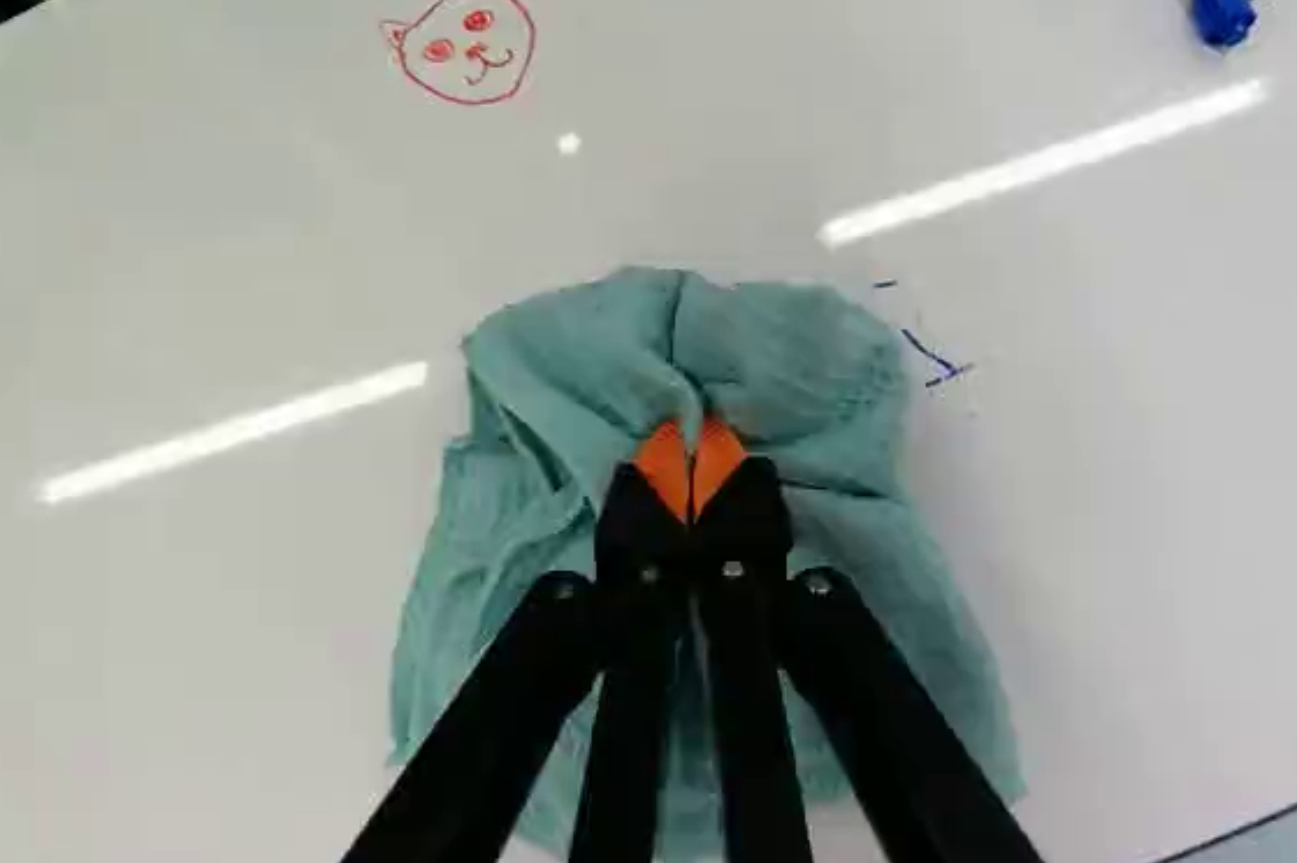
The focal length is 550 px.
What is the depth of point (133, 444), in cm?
25.0
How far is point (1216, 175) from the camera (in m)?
0.225
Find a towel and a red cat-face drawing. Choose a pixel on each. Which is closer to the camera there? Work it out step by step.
Towel: pixel (581, 370), depth ~ 19.5 cm
Red cat-face drawing: pixel (467, 49), depth ~ 29.3 cm
Compare the depths: 19.5 < 29.3
Closer to the camera: towel
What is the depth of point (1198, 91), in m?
0.236
